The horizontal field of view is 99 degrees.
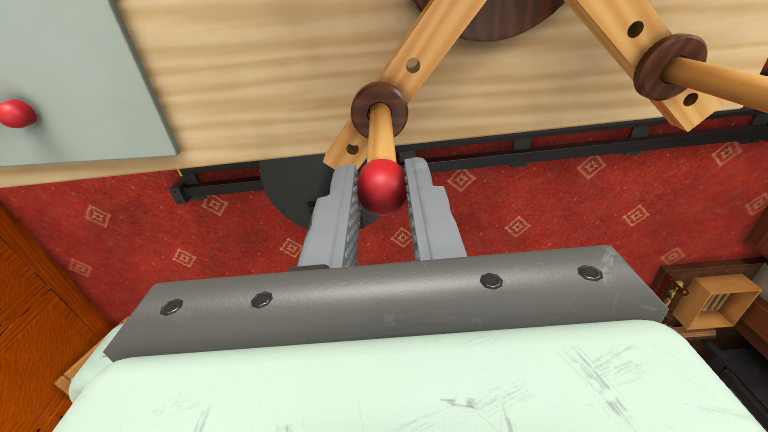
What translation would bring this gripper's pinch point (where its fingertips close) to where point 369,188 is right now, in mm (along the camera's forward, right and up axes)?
(-18, -5, -6)

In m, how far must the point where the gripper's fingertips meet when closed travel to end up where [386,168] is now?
0.016

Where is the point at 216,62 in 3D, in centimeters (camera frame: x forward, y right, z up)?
(30.2, -15.4, 14.1)

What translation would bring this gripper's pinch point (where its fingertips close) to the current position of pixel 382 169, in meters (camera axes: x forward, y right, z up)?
(-0.016, 0.000, 0.002)

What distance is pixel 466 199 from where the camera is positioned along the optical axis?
4.374 feet

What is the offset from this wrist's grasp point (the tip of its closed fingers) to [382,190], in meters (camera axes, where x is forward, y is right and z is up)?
(-0.019, 0.000, -0.007)

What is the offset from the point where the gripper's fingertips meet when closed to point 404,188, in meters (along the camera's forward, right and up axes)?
(-0.014, 0.010, -0.006)

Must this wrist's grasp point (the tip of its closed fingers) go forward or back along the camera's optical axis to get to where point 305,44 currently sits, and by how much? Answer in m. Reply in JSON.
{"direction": "forward", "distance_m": 0.132}

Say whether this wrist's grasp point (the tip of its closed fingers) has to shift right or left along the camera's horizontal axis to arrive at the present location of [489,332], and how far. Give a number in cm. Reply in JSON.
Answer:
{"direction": "right", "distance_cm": 2.1}

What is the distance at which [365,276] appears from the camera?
76mm

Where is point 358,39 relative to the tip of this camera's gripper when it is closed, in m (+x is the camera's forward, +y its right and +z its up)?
(0.131, -0.022, 0.139)

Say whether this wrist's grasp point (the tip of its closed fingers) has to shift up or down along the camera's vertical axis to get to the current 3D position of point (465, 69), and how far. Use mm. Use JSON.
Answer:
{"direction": "up", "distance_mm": 119}

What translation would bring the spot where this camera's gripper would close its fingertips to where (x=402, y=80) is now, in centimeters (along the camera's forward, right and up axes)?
(8.2, 1.5, 8.3)

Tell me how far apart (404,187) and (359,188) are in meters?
0.020

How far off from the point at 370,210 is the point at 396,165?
0.025 metres

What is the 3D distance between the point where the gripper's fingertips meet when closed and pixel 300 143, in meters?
0.213

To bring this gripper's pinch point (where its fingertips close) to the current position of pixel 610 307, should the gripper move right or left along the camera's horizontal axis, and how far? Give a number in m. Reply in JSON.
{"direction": "right", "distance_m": 0.044}

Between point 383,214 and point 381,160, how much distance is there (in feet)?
0.083

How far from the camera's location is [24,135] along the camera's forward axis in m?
0.328

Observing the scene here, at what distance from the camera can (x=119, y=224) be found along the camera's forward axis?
4.515 feet
